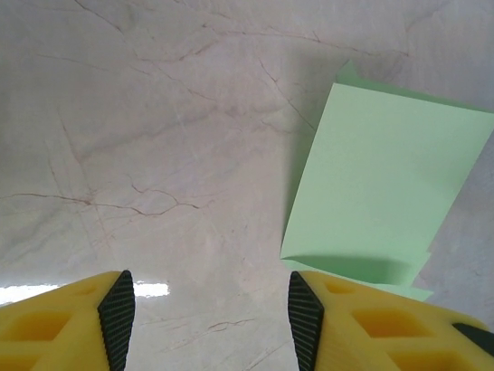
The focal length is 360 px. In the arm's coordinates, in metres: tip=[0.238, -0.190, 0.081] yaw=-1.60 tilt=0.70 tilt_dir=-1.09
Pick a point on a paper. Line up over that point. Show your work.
Paper: at (394, 153)
Where the gripper would land: (114, 224)
Offset right in the picture ≈ 0.138 m
Offset up in the picture ≈ 0.022 m
Picture right, in the arm's axes = (cos(yaw), sin(yaw)) = (cos(-1.60), sin(-1.60)) = (-0.029, -1.000)
Picture up, in the arm's axes = (-sin(yaw), cos(yaw)) = (1.000, -0.029)
Move = offset right × picture right + offset up × picture up = 0.138 × (-0.029, -1.000) + 0.022 × (1.000, -0.029) = (0.018, -0.139) m
Goal = tip + move = (0.238, -0.190) + (0.018, -0.139) = (0.256, -0.329) m
Distance to move = √(0.018² + (-0.139)²) = 0.140 m
Lined up already (within 0.02 m)? 0.140 ≥ 0.02, so no
